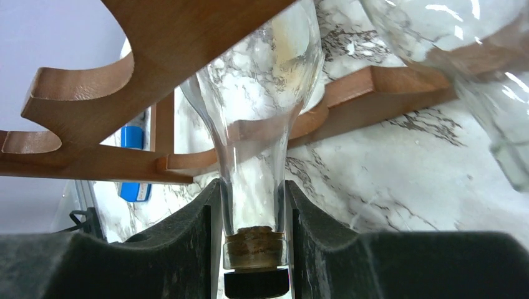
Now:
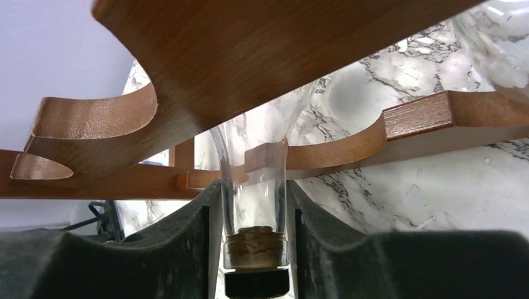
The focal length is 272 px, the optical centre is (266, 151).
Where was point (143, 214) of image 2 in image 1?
[125, 219]
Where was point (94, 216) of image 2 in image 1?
[75, 224]
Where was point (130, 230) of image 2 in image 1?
[113, 236]
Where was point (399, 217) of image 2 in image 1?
[352, 196]
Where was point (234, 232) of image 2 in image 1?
moved
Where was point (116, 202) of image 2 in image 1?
[99, 209]
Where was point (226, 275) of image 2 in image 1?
moved
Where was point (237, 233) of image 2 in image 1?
moved
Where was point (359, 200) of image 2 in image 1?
[320, 185]
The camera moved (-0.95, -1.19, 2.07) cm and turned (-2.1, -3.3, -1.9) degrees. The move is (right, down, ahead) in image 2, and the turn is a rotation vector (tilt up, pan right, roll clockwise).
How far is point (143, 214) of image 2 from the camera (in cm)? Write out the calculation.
In image 1: (125, 219)
Lens distortion: small
Corrected for the turn = (125, 219) rotated by (2.1, 3.3, 1.9) degrees = (143, 203)
Disparity in y = 203 - 214 = -11 px
Pixels from centre = 203 - 151 = 52 px
Depth = (focal length * move down - pixels from centre * move ahead) / disparity = (272 * (-1.19) - 52 * 2.07) / (-11) = (-323.68 - 107.64) / (-11) = -431.32 / (-11) = 39.2 cm
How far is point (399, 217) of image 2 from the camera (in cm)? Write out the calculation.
In image 1: (352, 196)
Lens distortion: small
Corrected for the turn = (352, 196) rotated by (2.1, 3.3, 1.9) degrees = (368, 190)
Disparity in x = 368 - 399 = -31 px
Pixels from centre = 368 - 266 = 102 px
Depth = (focal length * move right - pixels from centre * move ahead) / disparity = (272 * (-0.95) - 102 * 2.07) / (-31) = (-258.4 - 211.14) / (-31) = -469.54 / (-31) = 15.1 cm
